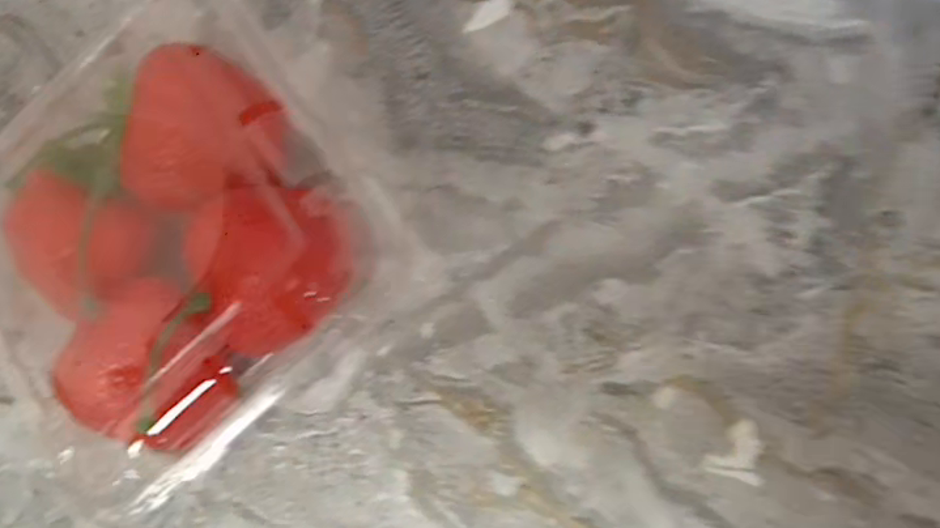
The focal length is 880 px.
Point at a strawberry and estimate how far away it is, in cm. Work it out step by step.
Position in the image: (209, 131)
Edges: (192, 206), (221, 55)
Apparent size = √((221 - 192)² + (206 - 55)²) = 154 px
True size ≈ 3.6 cm
Depth = focal length × true size / apparent size = 880 × 3.6 / 154 = 20.6 cm
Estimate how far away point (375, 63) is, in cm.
24.2
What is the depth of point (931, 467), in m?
0.187
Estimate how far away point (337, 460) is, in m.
0.229
